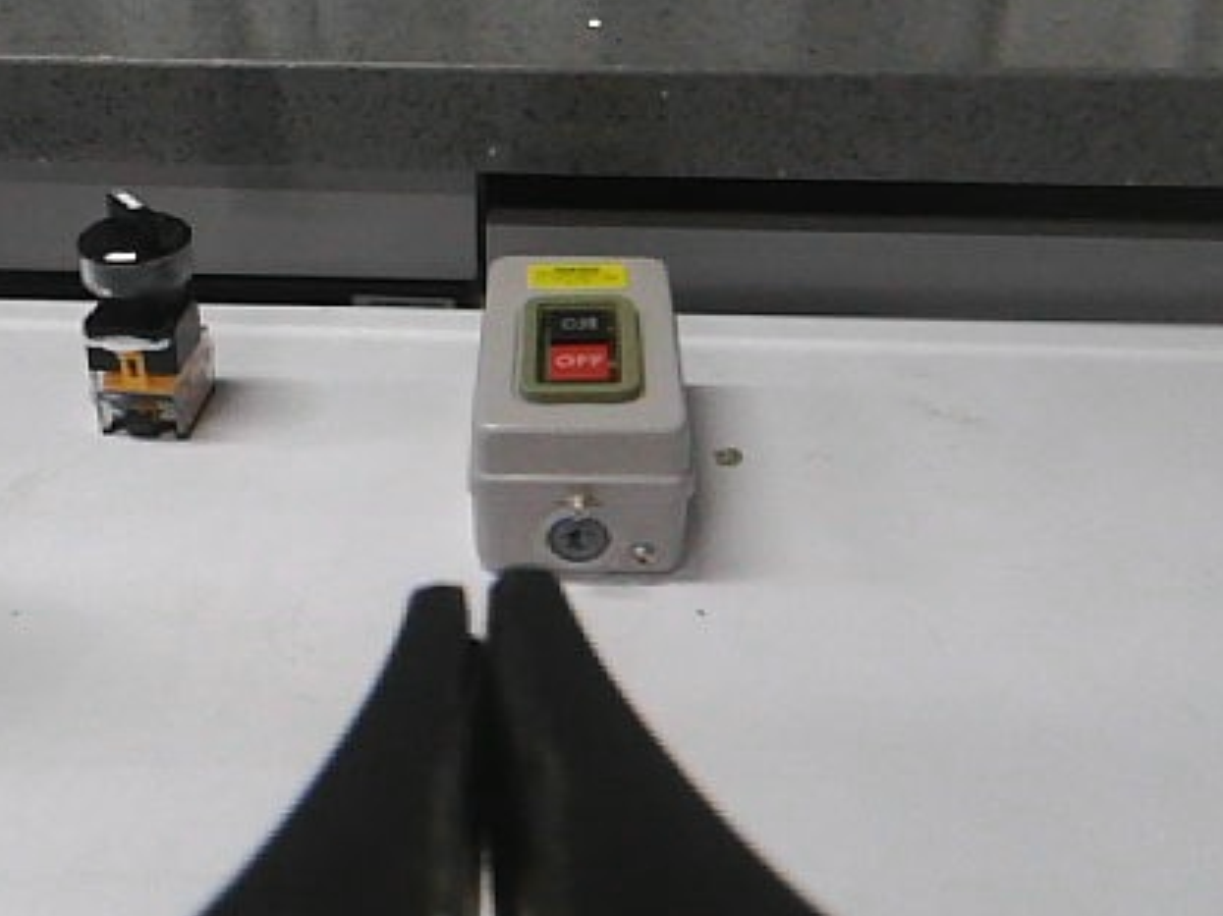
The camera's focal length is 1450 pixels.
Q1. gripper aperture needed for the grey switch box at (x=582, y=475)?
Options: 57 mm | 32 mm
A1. 57 mm

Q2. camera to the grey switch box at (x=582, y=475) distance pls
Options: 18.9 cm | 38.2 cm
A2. 38.2 cm

